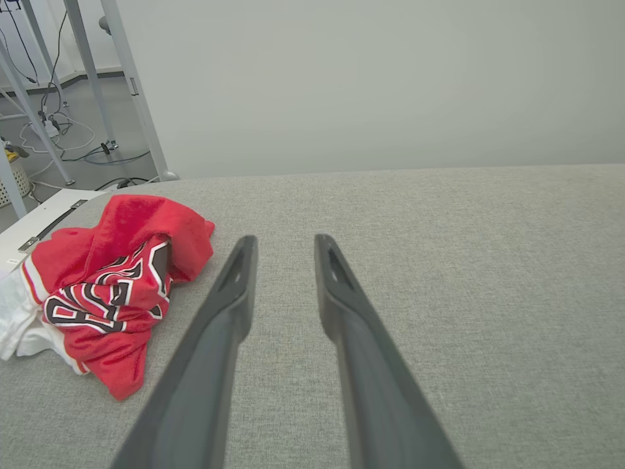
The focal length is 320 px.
Q: Between the spot at 287,84 and the spot at 546,311, what's the distance?
A) 109.4 centimeters
B) 482.6 centimeters
C) 229.8 centimeters
D) 52.1 centimeters
A: D
Q: How far is the spot at 546,311 from me, looking through this camera?
A) 26.6 centimeters
B) 52.1 centimeters
A: A
Q: Distance from camera to the spot at 493,96 minus distance to the spot at 380,296: what is it?
A) 33.2 centimeters
B) 16.5 centimeters
A: A
